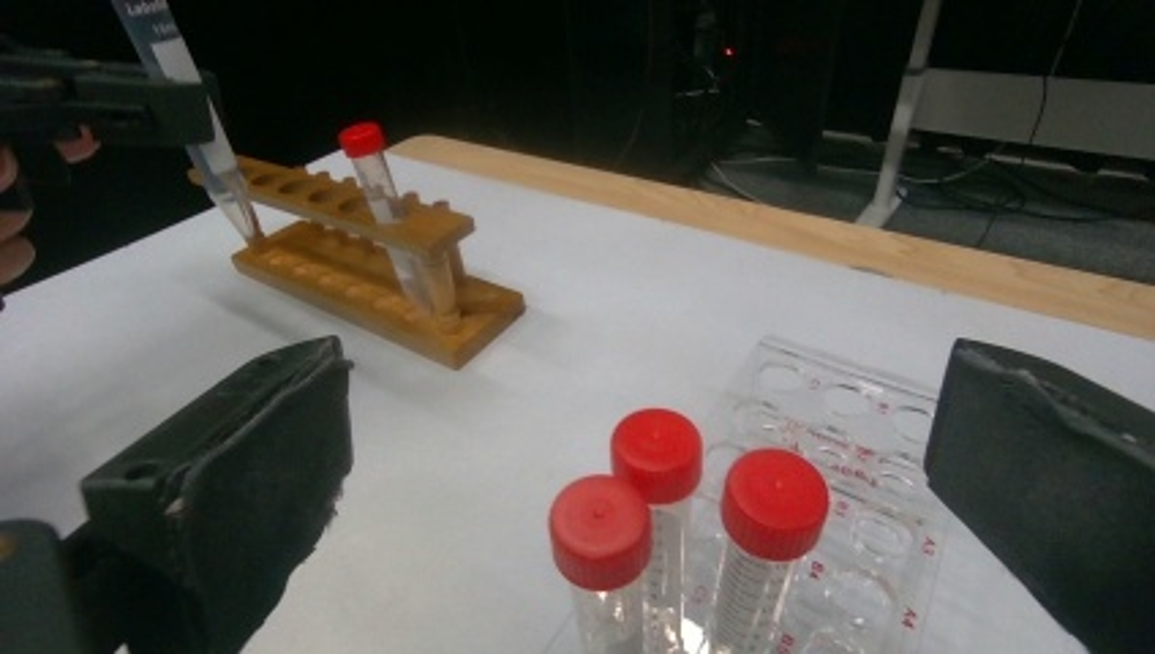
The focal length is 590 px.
What's the red cap @ (655, 445)'s width? A rough figure will do.
20 millimeters

the depth at the red cap @ (655, 445)? A rough figure will do.
133 millimeters

